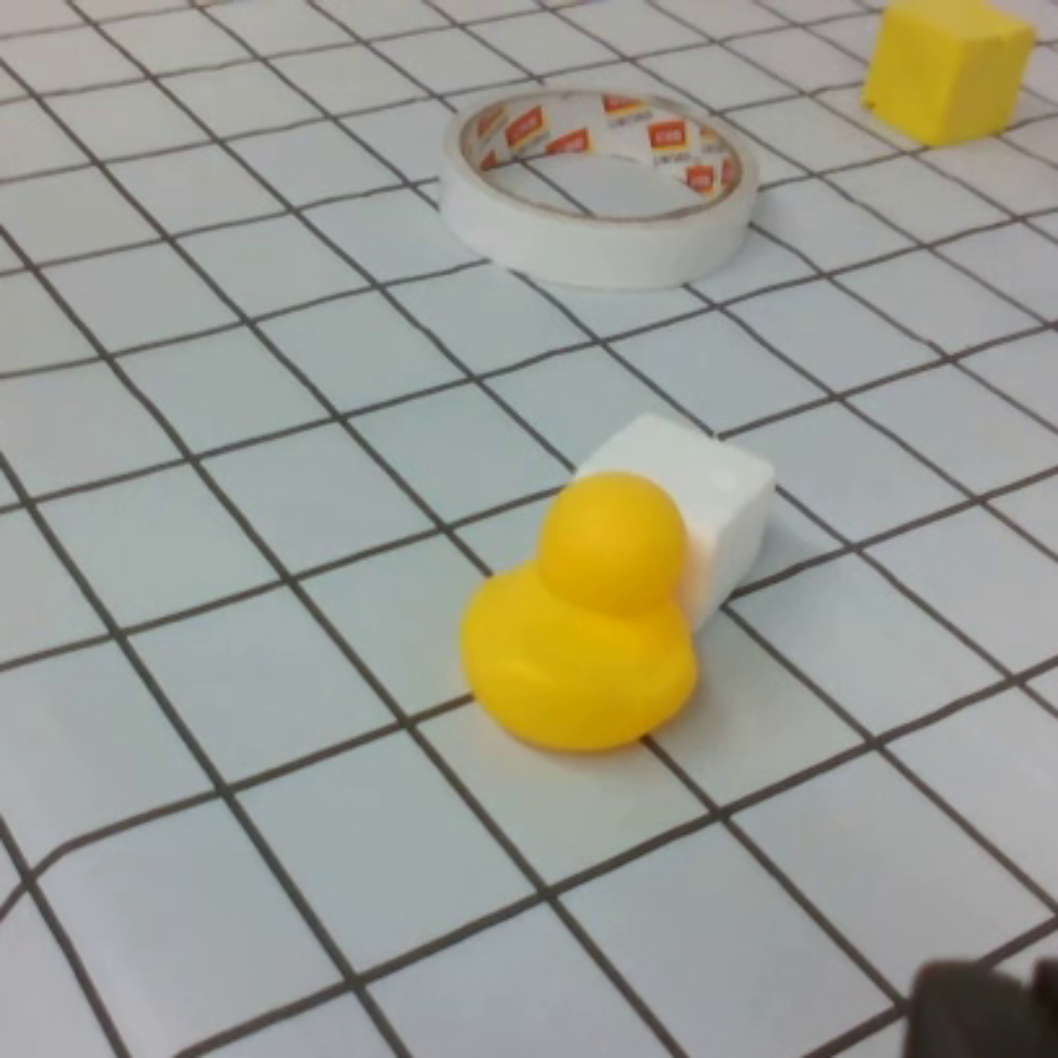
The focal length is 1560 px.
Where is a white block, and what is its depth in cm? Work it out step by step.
Pixel: (698, 506)
Endpoints: (633, 421), (750, 569)
Size in pixels = sqrt((750 - 633)^2 + (569 - 421)^2) = 189 px
Physical size: about 4.0 cm
Distance = focal length * physical size / size in pixels = 1560 * 4.0 / 189 = 33.0 cm
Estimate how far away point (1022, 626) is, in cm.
33.6
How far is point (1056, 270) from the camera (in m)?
0.452
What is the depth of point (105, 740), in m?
0.291
